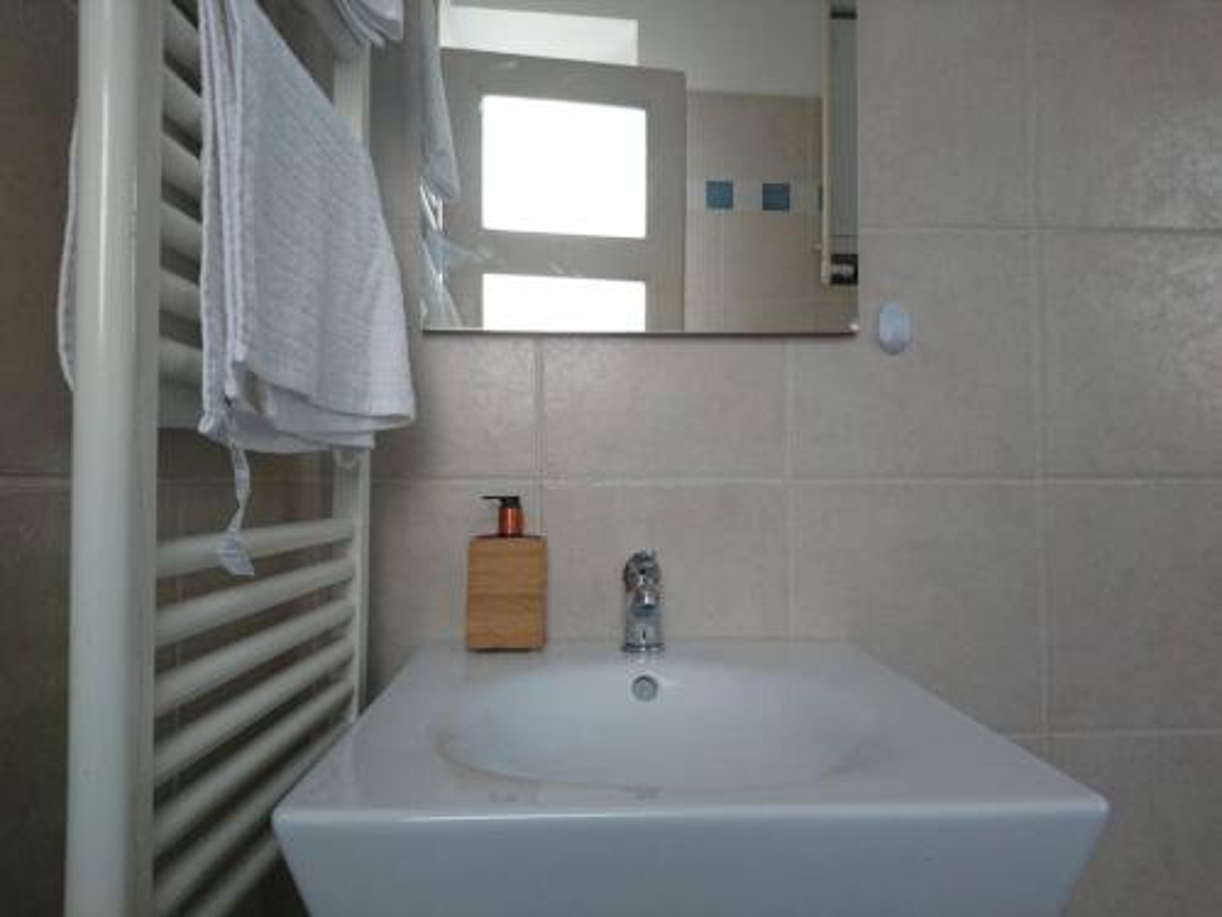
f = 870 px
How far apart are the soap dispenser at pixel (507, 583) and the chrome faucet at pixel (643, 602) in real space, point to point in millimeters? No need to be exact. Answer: It's about 166 millimeters.
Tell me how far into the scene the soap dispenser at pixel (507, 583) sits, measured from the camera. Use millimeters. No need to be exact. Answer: Close to 1033 millimeters.
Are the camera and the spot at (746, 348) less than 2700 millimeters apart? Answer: yes
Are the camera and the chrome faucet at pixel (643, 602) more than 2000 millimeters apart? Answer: no
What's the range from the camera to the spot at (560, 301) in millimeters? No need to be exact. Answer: That's 1117 millimeters.
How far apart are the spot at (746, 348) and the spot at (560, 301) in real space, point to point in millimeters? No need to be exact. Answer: Approximately 249 millimeters.
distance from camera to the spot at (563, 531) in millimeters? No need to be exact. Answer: 1120 millimeters, roughly.
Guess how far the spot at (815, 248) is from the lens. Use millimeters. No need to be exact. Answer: Around 1143 millimeters.
